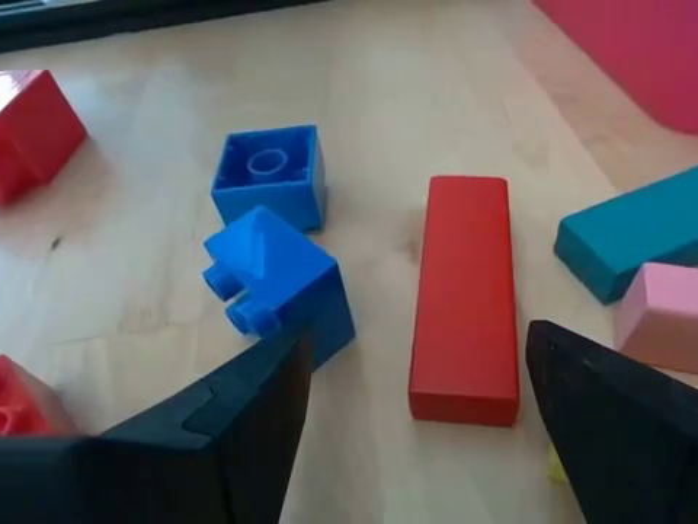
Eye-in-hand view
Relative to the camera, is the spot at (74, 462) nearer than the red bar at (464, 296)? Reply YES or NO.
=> YES
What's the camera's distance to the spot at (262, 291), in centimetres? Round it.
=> Looks like 11 centimetres.
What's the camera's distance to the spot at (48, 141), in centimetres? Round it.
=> Maybe 21 centimetres.
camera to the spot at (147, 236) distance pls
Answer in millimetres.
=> Approximately 173 millimetres.
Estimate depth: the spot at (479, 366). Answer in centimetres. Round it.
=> The camera is 11 centimetres from the spot at (479, 366).
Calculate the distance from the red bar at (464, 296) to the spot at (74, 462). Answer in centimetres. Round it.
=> Straight line: 10 centimetres.
